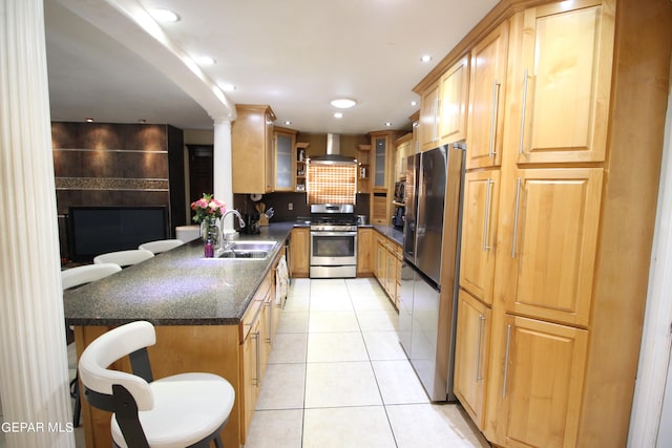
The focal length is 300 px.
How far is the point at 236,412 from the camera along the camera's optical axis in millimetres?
1449

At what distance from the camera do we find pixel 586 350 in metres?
1.37

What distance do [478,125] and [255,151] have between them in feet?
8.83

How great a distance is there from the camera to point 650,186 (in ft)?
4.31

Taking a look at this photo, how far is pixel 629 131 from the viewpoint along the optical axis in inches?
50.4

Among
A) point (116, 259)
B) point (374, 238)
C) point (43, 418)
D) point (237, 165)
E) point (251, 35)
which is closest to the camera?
point (43, 418)

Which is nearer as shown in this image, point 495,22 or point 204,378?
point 204,378

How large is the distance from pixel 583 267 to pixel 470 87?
1.17 metres

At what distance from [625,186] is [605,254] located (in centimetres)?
31

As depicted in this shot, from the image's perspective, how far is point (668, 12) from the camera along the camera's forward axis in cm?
126

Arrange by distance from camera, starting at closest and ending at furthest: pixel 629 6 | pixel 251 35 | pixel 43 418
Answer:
pixel 43 418 → pixel 629 6 → pixel 251 35

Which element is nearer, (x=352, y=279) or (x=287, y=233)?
(x=287, y=233)

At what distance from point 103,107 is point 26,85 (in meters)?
3.73

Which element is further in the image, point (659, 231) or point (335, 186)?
point (335, 186)

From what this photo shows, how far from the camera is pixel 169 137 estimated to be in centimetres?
475

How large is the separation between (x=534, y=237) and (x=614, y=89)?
70 centimetres

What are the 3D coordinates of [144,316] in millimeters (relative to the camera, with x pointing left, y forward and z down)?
(854, 1322, 412)

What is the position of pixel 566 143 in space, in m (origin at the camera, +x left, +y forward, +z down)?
(-1.05, 1.35, -0.37)

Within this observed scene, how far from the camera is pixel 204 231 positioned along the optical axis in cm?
263

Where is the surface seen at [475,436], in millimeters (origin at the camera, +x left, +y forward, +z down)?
(-832, 1774, 1275)

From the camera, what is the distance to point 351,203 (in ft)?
17.0

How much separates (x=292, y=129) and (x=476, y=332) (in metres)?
4.11

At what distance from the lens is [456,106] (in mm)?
1980
